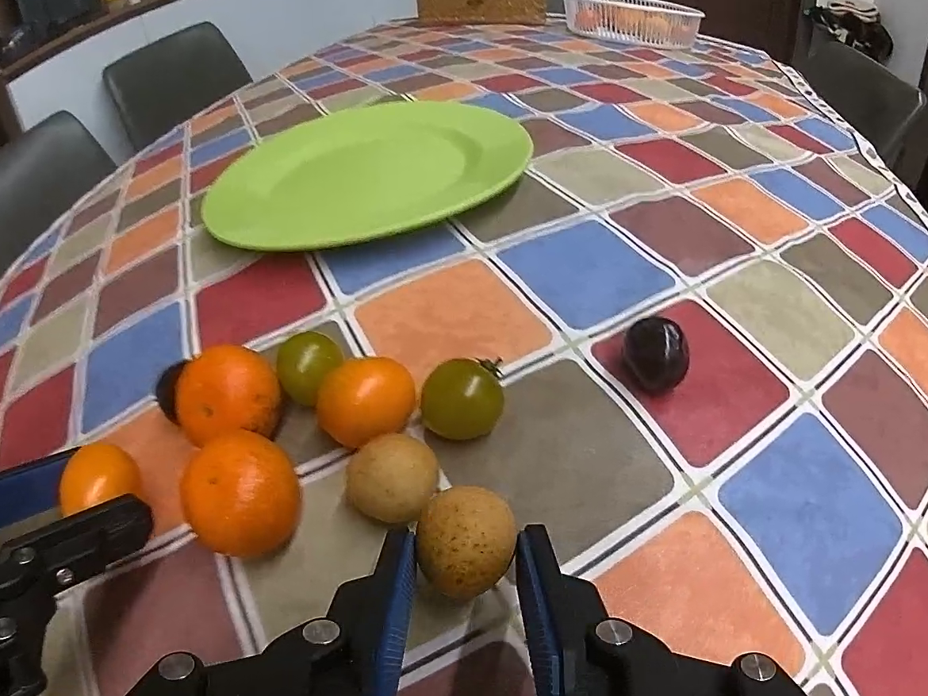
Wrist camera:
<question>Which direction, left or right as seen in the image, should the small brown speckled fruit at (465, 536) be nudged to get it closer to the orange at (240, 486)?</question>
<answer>left</answer>
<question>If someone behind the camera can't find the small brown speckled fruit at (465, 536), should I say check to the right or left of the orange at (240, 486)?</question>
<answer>right</answer>
